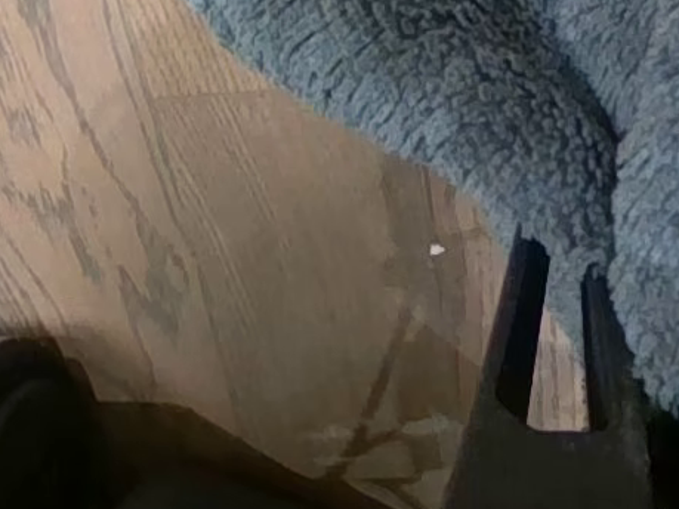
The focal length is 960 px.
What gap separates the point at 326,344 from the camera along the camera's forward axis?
55.1cm

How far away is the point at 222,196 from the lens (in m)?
0.519

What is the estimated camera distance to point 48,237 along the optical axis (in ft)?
1.824

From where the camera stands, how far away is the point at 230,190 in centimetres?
51.7

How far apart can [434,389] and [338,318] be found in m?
0.068

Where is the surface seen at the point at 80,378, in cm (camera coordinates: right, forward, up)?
(-14.3, 60.0, -6.8)

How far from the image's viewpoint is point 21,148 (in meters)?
0.532

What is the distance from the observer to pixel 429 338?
1.755 ft

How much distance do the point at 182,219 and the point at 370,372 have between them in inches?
5.21

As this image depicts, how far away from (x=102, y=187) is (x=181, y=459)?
178 mm

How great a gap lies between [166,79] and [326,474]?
0.826ft

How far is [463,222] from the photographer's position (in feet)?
1.634

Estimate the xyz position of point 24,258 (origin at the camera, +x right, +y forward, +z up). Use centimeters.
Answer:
(-16.5, 56.6, 0.0)

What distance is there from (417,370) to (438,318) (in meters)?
0.036

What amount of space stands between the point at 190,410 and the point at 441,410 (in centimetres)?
14.7

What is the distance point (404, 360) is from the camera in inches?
21.45

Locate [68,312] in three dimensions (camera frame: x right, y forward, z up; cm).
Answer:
(-14.5, 57.8, -3.0)

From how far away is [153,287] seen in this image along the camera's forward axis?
557 mm
